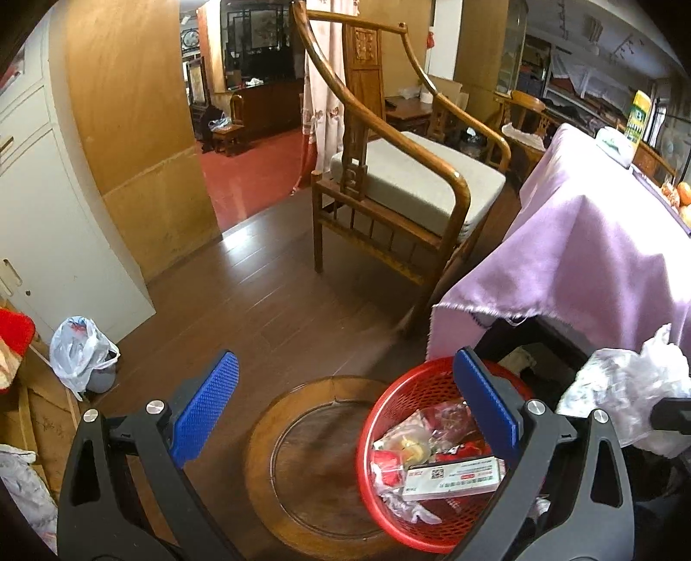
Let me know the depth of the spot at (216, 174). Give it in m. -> 2.037
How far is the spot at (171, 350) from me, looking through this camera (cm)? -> 80.9
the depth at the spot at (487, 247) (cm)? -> 129.0
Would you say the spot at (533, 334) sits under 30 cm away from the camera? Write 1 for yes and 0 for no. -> 1
